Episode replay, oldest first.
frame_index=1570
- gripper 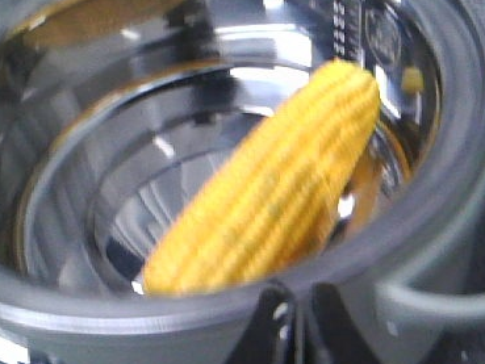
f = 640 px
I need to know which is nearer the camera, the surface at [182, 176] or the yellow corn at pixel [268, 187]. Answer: The yellow corn at pixel [268, 187]
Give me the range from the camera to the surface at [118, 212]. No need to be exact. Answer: 34 centimetres
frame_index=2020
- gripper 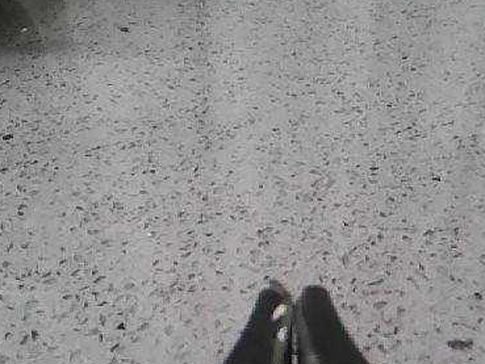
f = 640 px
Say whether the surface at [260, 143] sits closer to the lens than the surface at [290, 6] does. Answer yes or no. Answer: Yes
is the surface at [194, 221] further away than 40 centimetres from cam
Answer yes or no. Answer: No
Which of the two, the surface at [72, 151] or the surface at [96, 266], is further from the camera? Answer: The surface at [72, 151]
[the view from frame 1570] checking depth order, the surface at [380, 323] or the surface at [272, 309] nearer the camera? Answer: The surface at [272, 309]
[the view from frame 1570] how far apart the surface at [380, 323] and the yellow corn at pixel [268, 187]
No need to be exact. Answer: 8 centimetres
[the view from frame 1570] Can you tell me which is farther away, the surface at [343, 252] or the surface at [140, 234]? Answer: The surface at [140, 234]
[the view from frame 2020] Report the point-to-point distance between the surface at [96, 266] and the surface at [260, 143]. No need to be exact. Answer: 7 centimetres
